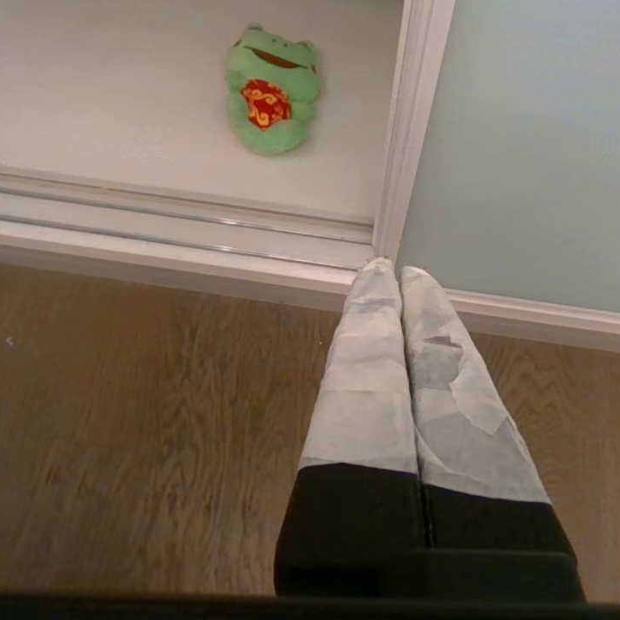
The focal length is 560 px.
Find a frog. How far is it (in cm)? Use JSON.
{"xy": [274, 84], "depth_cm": 71.7}
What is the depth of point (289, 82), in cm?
72.5
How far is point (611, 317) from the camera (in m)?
0.68
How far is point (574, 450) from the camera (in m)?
0.69
